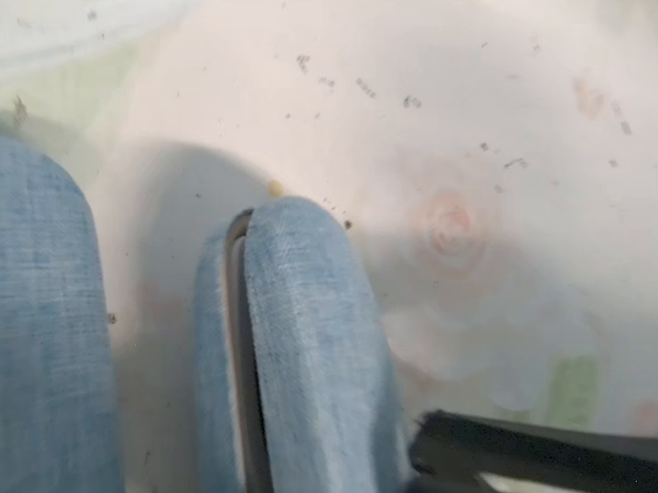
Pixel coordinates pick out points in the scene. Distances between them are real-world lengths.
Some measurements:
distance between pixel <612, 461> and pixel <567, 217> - 16.5 cm.
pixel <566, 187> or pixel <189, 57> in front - Pixel <189, 57>.
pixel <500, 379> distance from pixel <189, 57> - 17.3 cm.
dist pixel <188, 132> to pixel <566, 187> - 20.6 cm.
